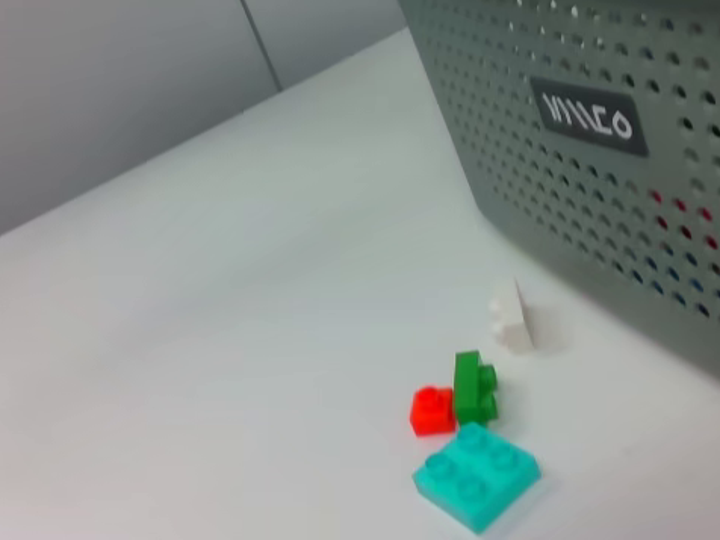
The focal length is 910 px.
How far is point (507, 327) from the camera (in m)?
0.366
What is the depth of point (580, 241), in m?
0.350
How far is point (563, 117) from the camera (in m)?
0.314
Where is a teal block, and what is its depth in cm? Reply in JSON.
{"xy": [477, 474], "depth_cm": 31.1}
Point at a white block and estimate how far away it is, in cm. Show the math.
Location: (510, 315)
Opposite edges: (502, 283), (516, 355)
Apparent size = sqrt((516 - 502)**2 + (355 - 283)**2) = 73 px
Real size ~ 3.2 cm
Depth = focal length * real size / apparent size = 910 * 3.2 / 73 = 39.9 cm
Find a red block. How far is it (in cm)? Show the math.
Location: (431, 410)
Opposite edges: (432, 386), (432, 436)
Apparent size = 436 - 386 = 50 px
Real size ~ 1.8 cm
Depth = focal length * real size / apparent size = 910 * 1.8 / 50 = 32.8 cm
